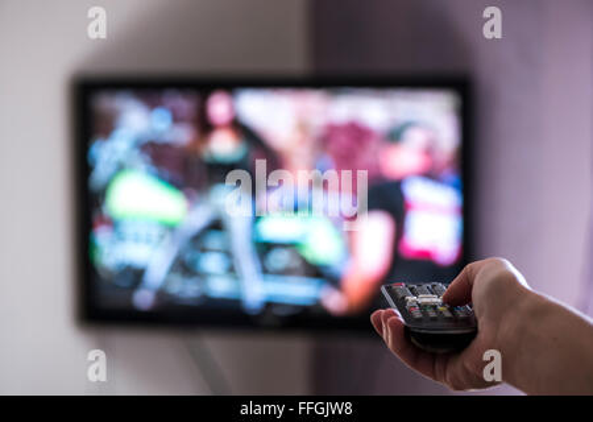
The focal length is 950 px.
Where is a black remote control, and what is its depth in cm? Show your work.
Position in the image: (431, 317)
Edge pixels: (384, 285), (469, 342)
Size in the image = sqrt((469 - 384)^2 + (342 - 285)^2) = 102 px
Actual size: about 7.5 cm
Distance from the camera = focal length * actual size / size in the image = 950 * 7.5 / 102 = 69.9 cm
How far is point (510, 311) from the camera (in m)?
0.68
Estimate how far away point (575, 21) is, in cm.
102.7
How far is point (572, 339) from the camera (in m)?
0.64
